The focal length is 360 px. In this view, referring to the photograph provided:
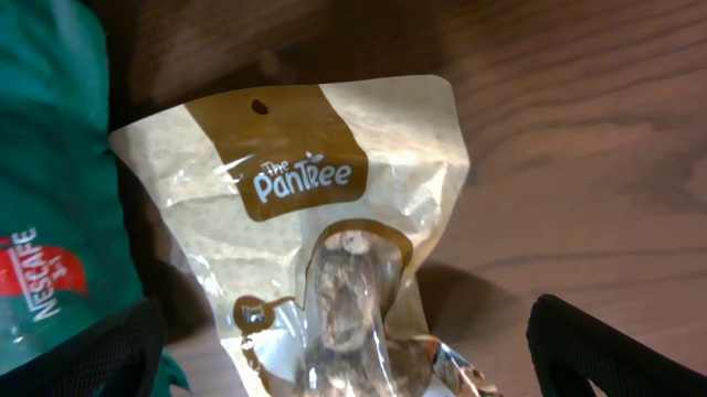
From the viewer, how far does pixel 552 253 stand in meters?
0.201

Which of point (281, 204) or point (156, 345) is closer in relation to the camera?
point (156, 345)

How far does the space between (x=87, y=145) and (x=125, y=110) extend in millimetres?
35

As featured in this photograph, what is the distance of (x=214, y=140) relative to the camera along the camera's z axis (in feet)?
0.518

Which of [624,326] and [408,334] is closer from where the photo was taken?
[408,334]

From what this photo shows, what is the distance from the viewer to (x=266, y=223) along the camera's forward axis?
179mm

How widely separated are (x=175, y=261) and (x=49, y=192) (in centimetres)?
7.5

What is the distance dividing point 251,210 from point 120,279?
6.7 cm

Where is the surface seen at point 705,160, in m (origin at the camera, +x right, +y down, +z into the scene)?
(0.188, -0.019, 0.188)

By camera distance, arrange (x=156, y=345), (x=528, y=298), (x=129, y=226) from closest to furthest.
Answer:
(x=156, y=345)
(x=129, y=226)
(x=528, y=298)

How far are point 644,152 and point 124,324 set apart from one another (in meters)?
0.234

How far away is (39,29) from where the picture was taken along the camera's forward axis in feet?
0.359

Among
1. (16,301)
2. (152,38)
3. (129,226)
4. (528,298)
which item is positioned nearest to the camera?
(16,301)

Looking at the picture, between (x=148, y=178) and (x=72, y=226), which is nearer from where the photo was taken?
(x=72, y=226)

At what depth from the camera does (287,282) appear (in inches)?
7.58

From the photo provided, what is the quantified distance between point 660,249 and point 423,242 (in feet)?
0.498

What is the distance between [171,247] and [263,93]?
10.0cm

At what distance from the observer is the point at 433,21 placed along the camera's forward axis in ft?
0.527

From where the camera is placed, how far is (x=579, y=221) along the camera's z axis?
0.196 metres

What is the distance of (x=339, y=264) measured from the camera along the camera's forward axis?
0.508 feet

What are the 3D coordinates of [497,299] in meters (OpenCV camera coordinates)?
(0.086, 0.060, 0.209)

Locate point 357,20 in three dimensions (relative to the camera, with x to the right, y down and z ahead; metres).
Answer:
(0.003, -0.079, 0.159)

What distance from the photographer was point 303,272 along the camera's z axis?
0.609 ft
